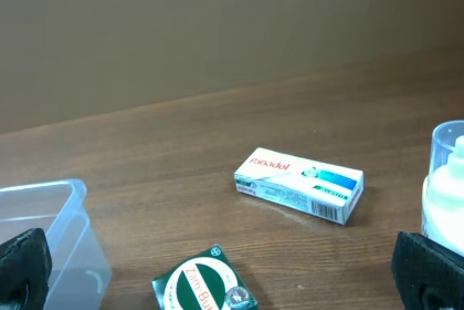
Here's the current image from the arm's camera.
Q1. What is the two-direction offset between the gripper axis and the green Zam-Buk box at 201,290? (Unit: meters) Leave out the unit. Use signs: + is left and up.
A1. 0.022, -0.153

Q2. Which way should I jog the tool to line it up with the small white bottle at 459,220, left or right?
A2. right

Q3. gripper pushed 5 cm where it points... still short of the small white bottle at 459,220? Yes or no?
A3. yes

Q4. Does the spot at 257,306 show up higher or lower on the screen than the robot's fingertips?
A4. lower

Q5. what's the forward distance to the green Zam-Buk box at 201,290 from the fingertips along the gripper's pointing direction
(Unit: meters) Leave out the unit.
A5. 0.112

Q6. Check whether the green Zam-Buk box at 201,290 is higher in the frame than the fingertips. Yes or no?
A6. no

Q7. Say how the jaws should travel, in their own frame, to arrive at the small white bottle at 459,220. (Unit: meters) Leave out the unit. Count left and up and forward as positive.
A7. -0.116, -0.053, 0.072

